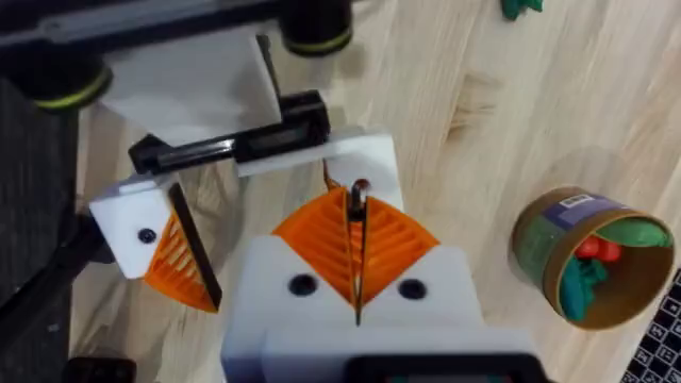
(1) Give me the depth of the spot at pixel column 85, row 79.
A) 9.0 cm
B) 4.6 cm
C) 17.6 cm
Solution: A) 9.0 cm
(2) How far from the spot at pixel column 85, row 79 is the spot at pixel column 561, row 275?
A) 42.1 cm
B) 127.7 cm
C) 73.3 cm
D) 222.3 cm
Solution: A) 42.1 cm
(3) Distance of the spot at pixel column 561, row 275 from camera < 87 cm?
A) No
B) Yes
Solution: B) Yes
